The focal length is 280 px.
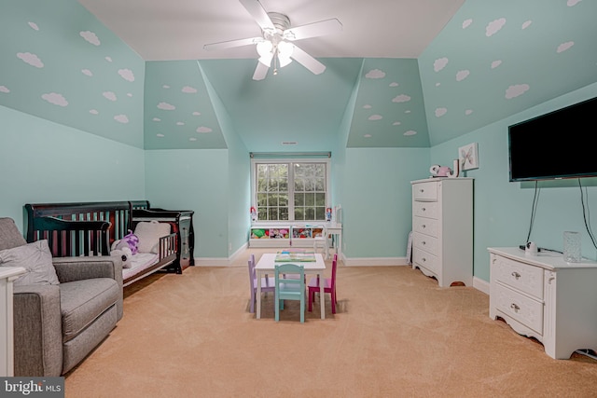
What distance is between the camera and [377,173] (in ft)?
15.0

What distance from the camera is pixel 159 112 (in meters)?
4.00

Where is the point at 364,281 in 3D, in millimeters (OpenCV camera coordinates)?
(887, 1120, 3734)

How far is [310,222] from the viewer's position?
6.62 meters

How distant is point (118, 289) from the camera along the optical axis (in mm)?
2406

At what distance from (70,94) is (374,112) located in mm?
3634

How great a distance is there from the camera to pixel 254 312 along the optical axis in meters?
2.78

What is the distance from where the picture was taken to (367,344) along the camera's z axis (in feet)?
7.17

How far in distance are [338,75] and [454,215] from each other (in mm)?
2383

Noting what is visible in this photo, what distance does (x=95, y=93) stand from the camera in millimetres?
3080

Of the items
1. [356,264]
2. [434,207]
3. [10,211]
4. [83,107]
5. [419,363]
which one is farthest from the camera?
[356,264]

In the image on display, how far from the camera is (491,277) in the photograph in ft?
8.64

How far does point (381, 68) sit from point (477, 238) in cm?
244

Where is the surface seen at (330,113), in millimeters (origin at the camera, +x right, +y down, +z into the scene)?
(535, -1426, 4598)

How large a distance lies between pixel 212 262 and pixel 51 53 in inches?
128

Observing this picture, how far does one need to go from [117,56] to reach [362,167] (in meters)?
3.56

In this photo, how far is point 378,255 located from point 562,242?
2451mm

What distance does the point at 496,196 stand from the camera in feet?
10.2

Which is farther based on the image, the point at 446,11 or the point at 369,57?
the point at 369,57

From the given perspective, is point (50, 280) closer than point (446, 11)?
Yes

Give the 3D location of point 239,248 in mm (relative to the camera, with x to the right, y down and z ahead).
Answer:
(-1166, 974, 5449)

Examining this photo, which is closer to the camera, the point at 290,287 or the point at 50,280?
the point at 50,280

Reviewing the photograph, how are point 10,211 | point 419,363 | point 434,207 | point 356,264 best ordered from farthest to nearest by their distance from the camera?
point 356,264 → point 434,207 → point 10,211 → point 419,363
